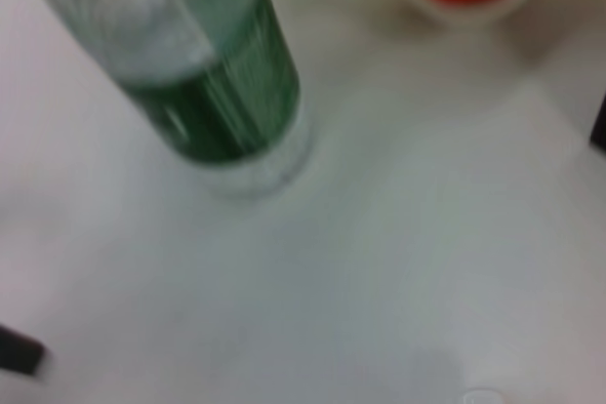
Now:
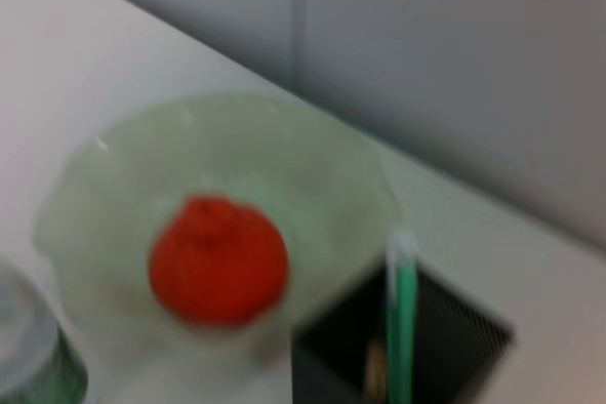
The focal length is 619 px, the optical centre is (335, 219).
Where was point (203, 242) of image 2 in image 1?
out of view
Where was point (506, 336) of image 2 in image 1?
out of view
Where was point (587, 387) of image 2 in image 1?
out of view
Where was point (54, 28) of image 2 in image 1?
out of view
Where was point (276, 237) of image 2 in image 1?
out of view
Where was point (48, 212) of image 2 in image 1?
out of view
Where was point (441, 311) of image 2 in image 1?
out of view
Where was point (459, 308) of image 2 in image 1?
out of view
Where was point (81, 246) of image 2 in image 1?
out of view
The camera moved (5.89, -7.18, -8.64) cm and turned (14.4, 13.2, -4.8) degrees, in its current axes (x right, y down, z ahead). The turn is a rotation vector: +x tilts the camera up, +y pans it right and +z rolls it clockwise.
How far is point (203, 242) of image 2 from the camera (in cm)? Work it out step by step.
In image 1: out of view, so can't triangulate
Depth by eye ~ 34.6 cm
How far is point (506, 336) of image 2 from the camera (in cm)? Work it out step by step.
In image 1: out of view, so can't triangulate
Depth by eye ~ 26.9 cm
